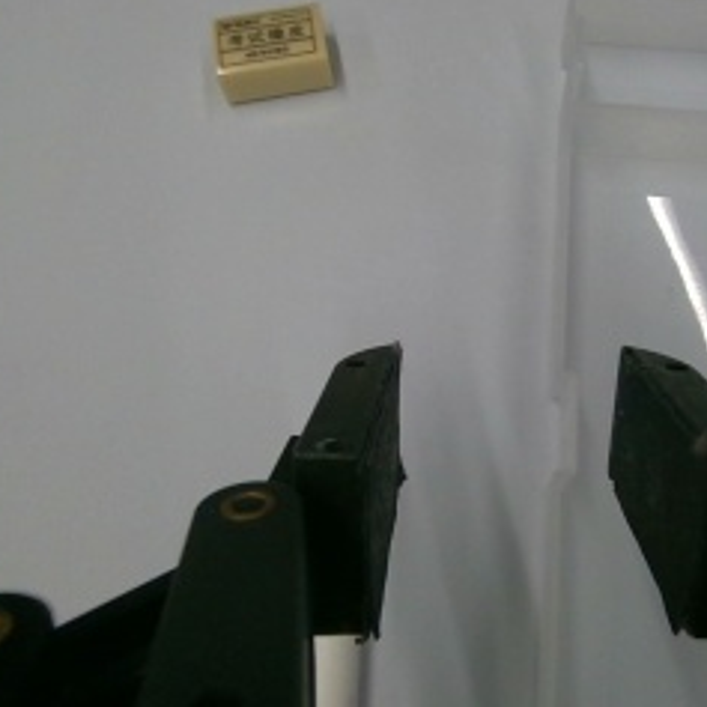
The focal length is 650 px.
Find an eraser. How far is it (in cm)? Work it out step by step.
Location: (269, 43)
Endpoints: (218, 62), (327, 44)
Size in pixels = √((327 − 218)² + (62 − 44)²) = 110 px
Actual size ≈ 3.1 cm
Distance = focal length × actual size / size in pixels = 650 × 3.1 / 110 = 18.3 cm
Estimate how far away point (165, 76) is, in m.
0.20
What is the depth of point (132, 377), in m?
0.16
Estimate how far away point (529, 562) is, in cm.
14.7
